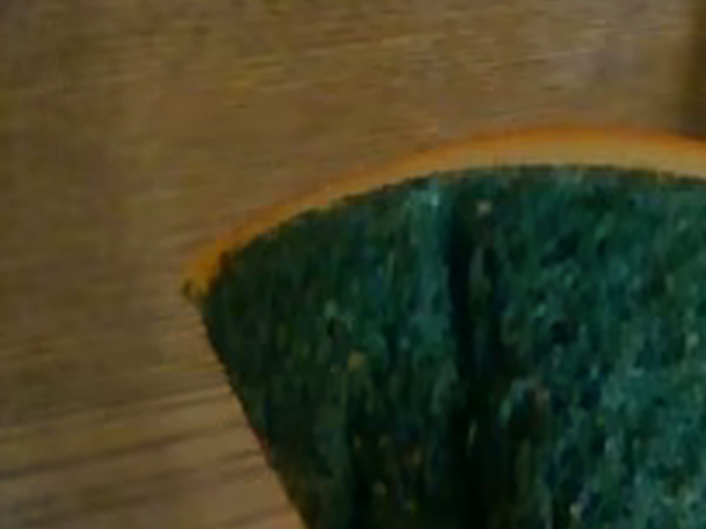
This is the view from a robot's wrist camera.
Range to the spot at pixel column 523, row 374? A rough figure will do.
About 7 centimeters
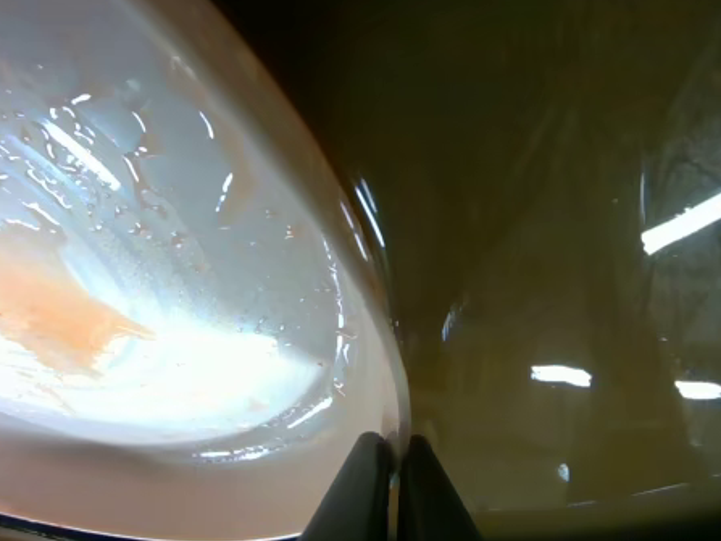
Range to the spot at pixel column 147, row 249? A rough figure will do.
About 9 centimeters
